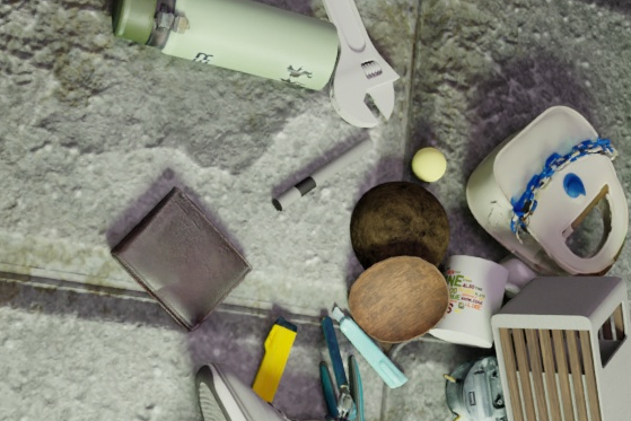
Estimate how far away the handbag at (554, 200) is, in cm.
123.4
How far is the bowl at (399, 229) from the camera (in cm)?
118.3
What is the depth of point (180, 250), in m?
1.061
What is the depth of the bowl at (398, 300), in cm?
116.6
